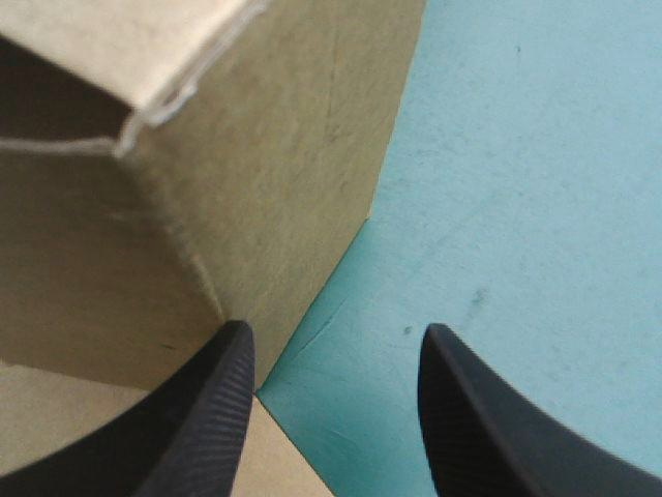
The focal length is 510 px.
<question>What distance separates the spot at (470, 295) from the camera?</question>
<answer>Roughly 239 mm.</answer>
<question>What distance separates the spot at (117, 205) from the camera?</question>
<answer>Roughly 75 mm.</answer>
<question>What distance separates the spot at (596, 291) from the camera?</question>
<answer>Roughly 240 mm.</answer>
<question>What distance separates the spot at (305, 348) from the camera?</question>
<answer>Roughly 232 mm.</answer>
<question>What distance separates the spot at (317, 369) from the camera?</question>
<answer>Roughly 229 mm.</answer>
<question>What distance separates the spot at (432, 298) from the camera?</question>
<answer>Roughly 239 mm.</answer>
